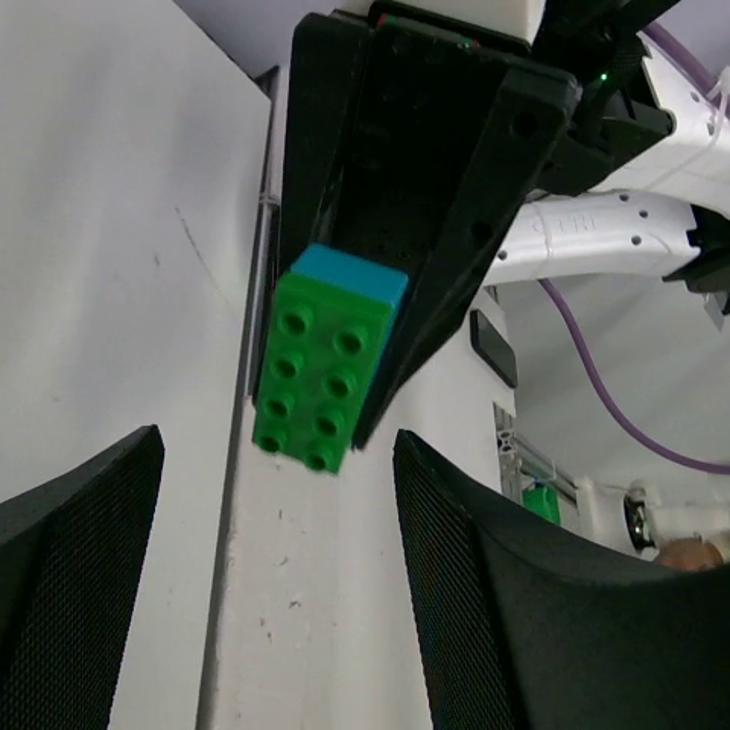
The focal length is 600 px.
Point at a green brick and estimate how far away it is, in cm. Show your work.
Pixel: (326, 335)
Edge pixels: (264, 358), (367, 392)
Size in pixels = sqrt((367 - 264)**2 + (392 - 358)**2) = 108 px
True size ~ 3.1 cm
Depth = focal length * true size / size in pixels = 600 * 3.1 / 108 = 17.2 cm
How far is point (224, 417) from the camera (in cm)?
44.4
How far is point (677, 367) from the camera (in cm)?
142.8
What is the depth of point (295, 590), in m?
0.449
